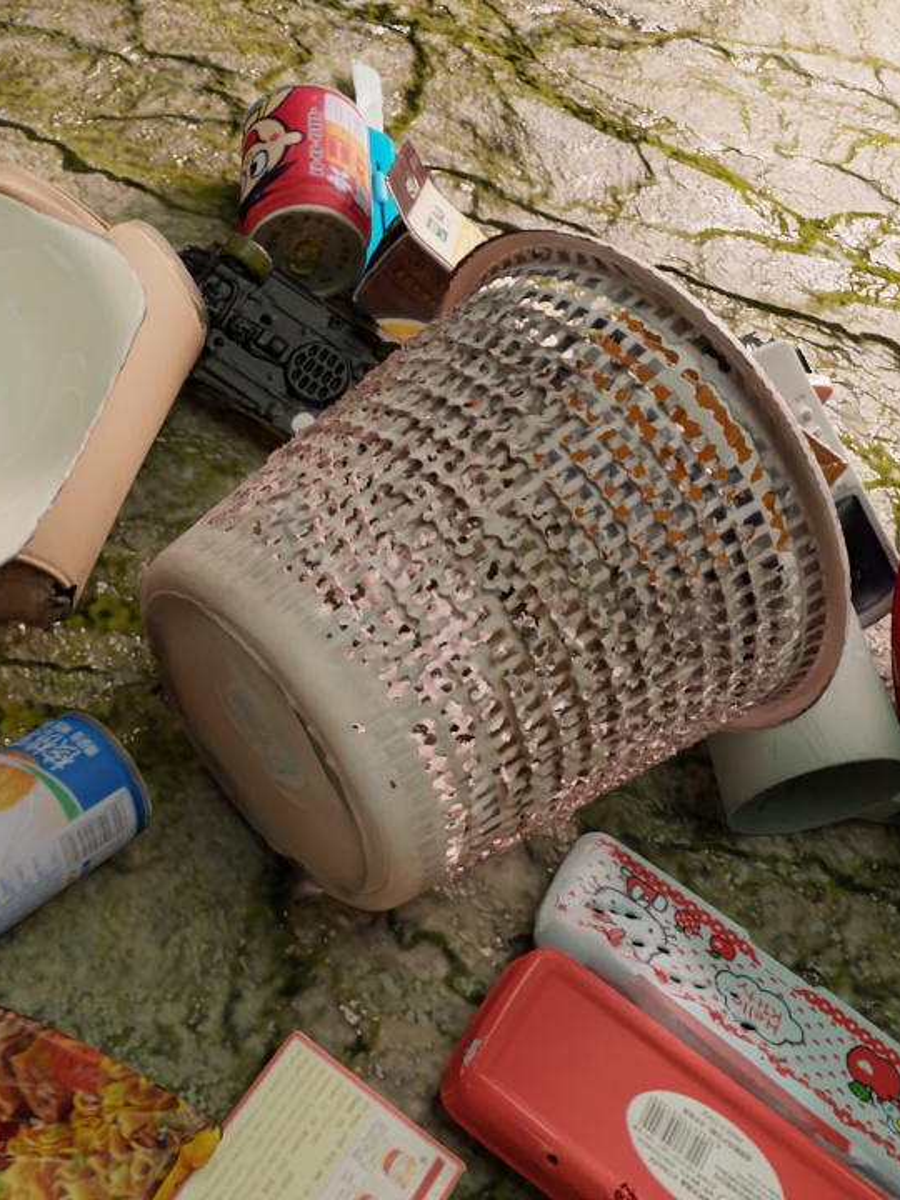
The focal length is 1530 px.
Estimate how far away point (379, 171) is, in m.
0.828
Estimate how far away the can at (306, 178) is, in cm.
77.1
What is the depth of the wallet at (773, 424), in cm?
73.1
